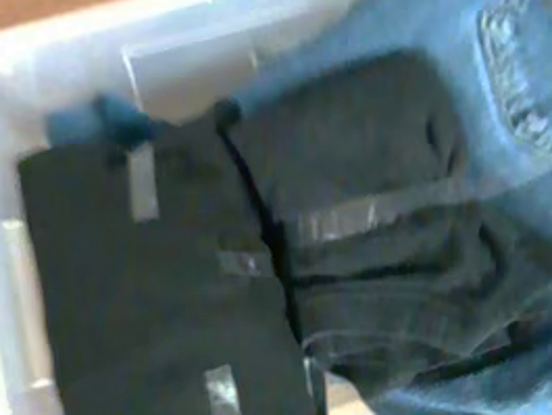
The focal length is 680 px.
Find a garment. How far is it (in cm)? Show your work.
Position in the image: (167, 320)
Opposite edges: (49, 333), (279, 285)
Apparent span = √((279 − 49)² + (333 − 285)²) = 235 px
True span ≈ 11.7 cm
Distance = focal length × true span / apparent span = 680 × 11.7 / 235 = 33.9 cm
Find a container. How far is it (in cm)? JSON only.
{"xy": [167, 46], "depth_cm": 41.0}
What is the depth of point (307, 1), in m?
0.40
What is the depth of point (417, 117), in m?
0.35
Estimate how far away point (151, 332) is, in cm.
32.5
